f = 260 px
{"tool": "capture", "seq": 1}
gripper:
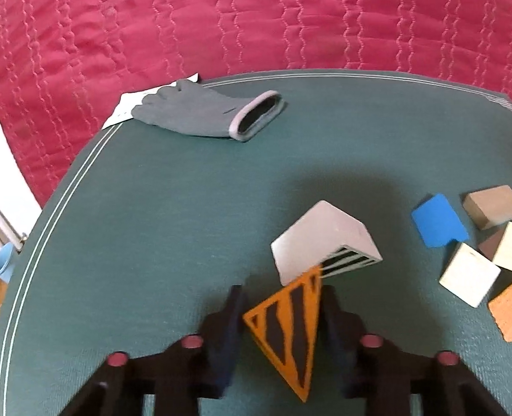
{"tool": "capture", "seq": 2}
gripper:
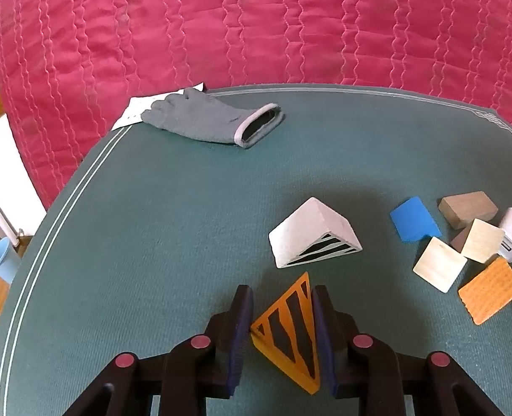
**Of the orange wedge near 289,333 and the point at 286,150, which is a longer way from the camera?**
The point at 286,150.

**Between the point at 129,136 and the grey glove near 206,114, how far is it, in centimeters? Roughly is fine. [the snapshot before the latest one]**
Around 12 cm.

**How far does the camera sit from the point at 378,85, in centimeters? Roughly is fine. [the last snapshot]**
Around 42 cm.

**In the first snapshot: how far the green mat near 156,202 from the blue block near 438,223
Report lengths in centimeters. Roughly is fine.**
Around 20 cm.

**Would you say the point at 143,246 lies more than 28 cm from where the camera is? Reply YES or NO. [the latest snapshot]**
NO.

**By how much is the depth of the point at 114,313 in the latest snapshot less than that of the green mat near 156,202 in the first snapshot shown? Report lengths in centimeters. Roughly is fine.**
5 cm.

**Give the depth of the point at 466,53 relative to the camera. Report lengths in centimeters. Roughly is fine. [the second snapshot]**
Around 33 cm.

